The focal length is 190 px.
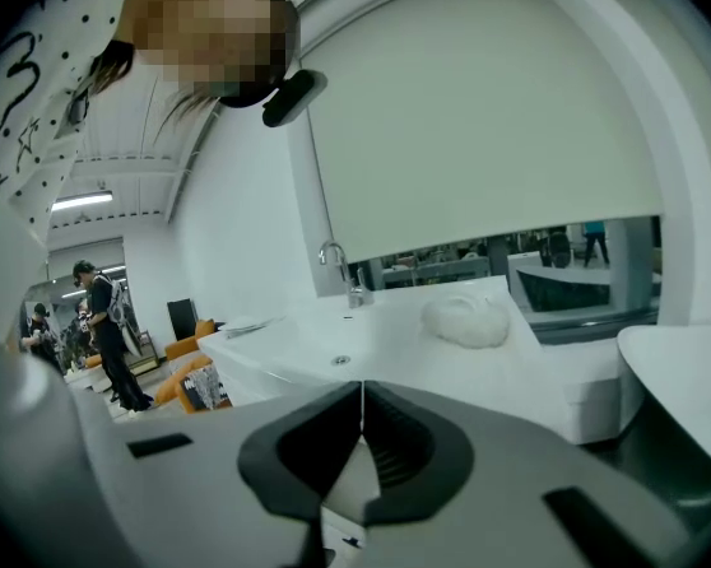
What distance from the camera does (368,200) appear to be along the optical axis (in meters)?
0.85

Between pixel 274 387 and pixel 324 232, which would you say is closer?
pixel 274 387

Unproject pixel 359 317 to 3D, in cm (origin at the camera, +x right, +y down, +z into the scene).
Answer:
(1.5, 11.3, 63.7)

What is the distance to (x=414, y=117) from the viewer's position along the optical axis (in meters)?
0.65

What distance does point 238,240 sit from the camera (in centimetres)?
125.9

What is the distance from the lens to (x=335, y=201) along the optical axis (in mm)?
955

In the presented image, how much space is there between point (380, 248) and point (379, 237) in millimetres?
54

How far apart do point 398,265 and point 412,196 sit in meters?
0.77

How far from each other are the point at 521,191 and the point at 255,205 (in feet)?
4.40

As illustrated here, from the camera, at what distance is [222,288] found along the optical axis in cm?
162.9

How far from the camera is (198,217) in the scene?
1790mm

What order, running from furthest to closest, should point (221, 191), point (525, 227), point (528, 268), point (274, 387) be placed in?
1. point (221, 191)
2. point (528, 268)
3. point (525, 227)
4. point (274, 387)

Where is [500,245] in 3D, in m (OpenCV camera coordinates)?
(0.566, -0.153, 0.633)

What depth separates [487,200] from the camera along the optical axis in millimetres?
591

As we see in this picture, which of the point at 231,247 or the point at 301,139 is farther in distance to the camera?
the point at 231,247

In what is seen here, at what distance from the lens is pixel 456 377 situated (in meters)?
0.22

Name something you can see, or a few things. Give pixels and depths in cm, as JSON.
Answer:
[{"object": "tap", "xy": [356, 297], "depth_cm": 70.9}]

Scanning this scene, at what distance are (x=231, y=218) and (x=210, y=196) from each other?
1.846ft
